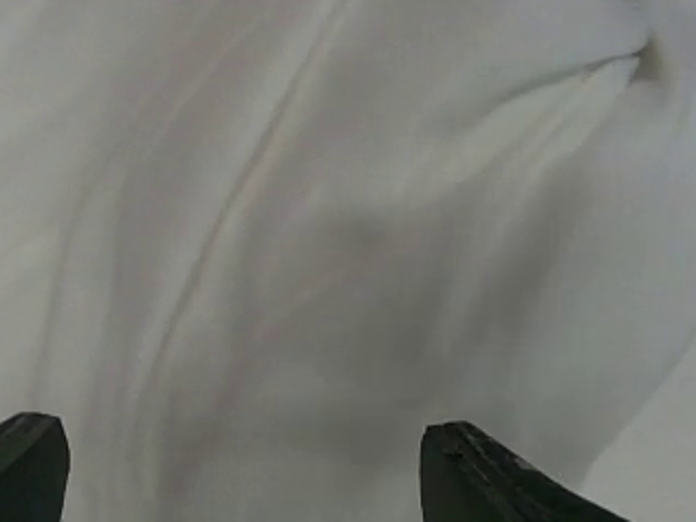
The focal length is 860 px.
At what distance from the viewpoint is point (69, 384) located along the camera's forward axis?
238 mm

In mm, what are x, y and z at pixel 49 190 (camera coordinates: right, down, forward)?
(-80, -19, 226)

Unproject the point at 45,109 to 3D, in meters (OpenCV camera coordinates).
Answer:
(-0.079, -0.040, 0.222)

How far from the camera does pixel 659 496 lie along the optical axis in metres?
0.28

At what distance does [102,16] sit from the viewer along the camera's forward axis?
220mm

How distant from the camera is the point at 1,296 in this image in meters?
0.23

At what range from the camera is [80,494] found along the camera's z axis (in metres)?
0.24

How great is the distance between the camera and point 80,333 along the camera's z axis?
235 millimetres

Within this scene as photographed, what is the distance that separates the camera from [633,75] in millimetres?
179

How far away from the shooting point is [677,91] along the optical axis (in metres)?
0.18

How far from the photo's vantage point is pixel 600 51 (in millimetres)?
177
